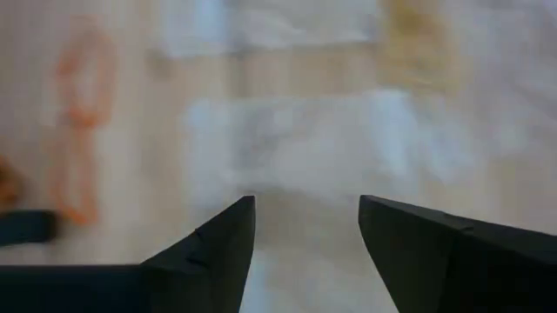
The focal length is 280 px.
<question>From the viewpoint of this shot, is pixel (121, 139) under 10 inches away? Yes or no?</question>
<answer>yes</answer>
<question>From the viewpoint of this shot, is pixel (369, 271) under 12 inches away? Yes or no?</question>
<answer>yes</answer>
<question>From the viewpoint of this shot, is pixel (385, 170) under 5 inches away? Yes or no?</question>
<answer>no</answer>
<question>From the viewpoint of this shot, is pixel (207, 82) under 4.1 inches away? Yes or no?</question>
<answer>no</answer>
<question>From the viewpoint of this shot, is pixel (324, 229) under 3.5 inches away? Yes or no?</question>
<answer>no</answer>
